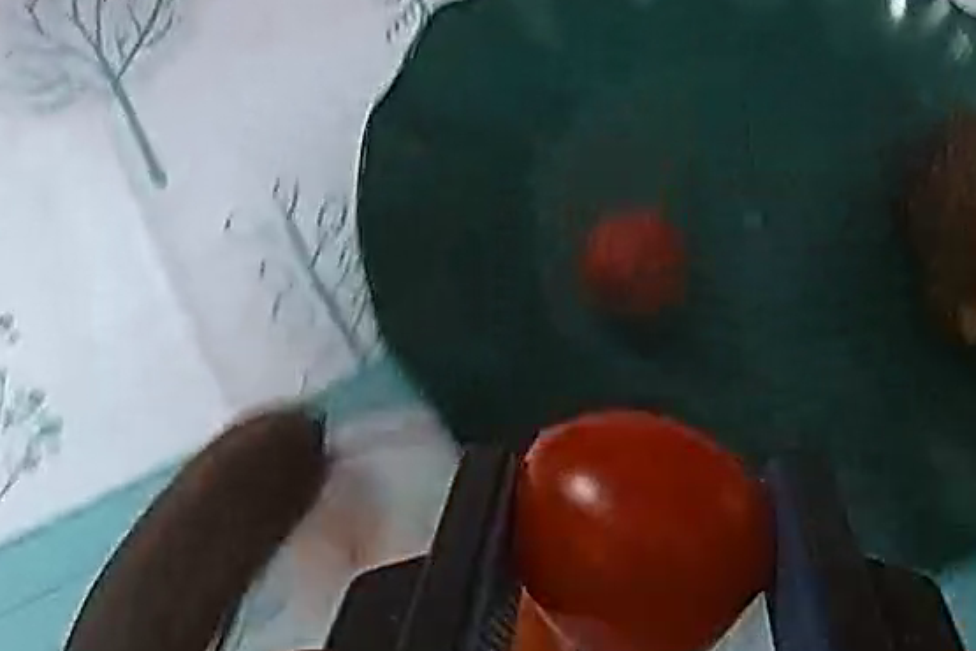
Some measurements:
Which horizontal direction must the tomato at 646,544 itself travel to be centred in the picture?
1) left
2) right
1) left

Can you tell me if the tomato at 646,544 is too wide for a gripper that opens to 10 millimeters?
1) No
2) Yes
2) Yes

